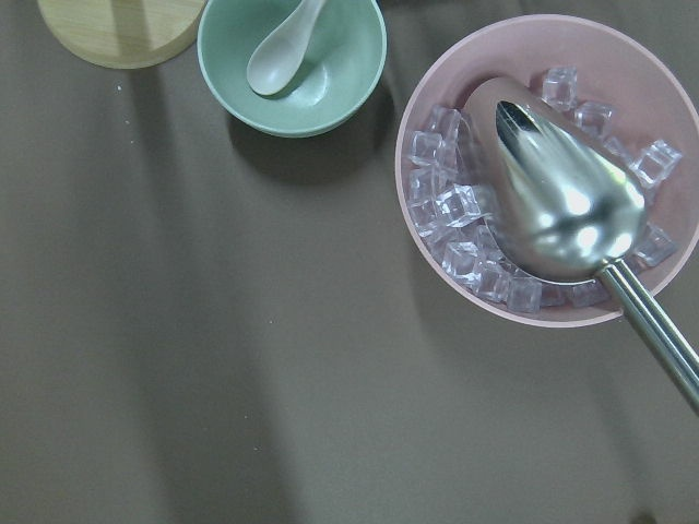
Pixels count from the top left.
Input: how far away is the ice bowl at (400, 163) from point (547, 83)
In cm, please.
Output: ~14.2 centimetres
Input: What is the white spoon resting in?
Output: The white spoon is resting in the green bowl.
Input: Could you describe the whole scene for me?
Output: The camera looks down on a mostly bare grey-brown surface with soft shadows across it. At the upper right, a shiny metal scoop lies over a pink bowl of clear, ice-like cubes. Along the top are a pale green bowl with a white spoon inside and the edge of a round, light wooden-looking piece.
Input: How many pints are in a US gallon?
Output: Eight pints
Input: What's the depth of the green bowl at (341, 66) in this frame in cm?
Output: ~41.0 centimetres
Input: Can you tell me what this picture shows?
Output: It shows a grey-brown tabletop seen from above, with a pink bowl of clear cubes and a metal scoop, a green bowl holding a white spoon, and part of a round wooden-looking object.
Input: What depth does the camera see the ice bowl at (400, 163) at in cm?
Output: ~31.5 centimetres
